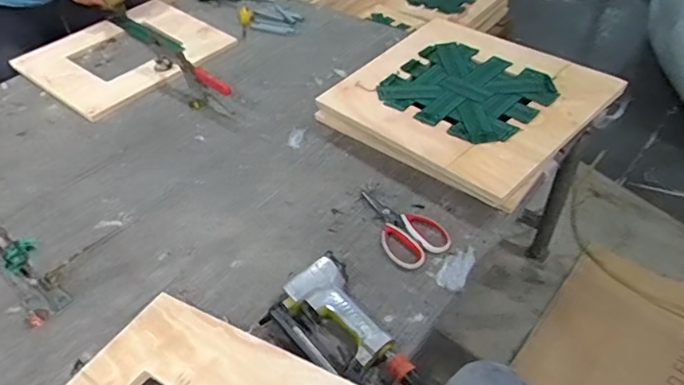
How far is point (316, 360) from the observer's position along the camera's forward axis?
648 mm

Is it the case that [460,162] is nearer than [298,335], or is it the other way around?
[298,335]

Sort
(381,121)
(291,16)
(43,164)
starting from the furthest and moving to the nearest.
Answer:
(291,16) → (43,164) → (381,121)

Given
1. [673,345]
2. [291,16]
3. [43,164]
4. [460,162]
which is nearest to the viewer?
[460,162]

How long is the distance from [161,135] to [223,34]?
0.41 m

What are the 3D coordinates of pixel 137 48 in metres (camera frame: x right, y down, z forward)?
(-0.529, -0.373, 1.304)

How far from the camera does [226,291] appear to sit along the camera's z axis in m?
0.76

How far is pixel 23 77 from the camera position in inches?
48.68

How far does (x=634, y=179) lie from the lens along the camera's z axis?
1546 mm

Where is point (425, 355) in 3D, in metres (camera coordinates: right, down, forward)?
(0.203, 0.396, 1.207)

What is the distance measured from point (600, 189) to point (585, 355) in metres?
0.54

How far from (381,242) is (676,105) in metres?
1.35

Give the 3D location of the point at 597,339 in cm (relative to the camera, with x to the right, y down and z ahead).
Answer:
(61.0, 35.2, 118.7)

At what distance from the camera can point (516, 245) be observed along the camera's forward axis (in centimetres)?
141.5

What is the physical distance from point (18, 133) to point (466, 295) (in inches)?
44.01

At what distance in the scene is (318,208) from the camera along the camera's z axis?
0.86 m

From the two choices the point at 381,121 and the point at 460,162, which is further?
the point at 381,121

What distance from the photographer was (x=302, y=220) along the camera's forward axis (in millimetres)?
838

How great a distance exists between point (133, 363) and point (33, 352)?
0.18 metres

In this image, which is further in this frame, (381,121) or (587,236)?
(587,236)

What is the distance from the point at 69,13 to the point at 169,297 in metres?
1.19

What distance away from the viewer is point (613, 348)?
1167 millimetres

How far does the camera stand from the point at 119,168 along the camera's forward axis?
0.98m
